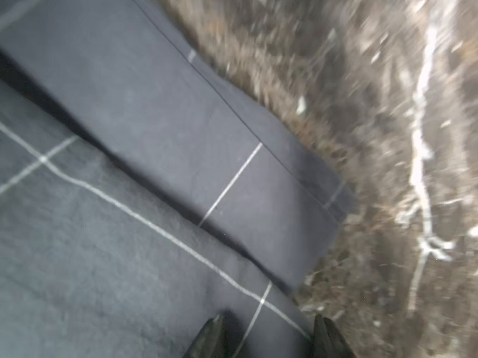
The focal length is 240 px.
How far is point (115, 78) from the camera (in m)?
0.09
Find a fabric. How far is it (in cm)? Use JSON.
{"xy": [88, 34], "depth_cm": 9.0}
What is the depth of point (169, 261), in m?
0.09
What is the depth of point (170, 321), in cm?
8.8
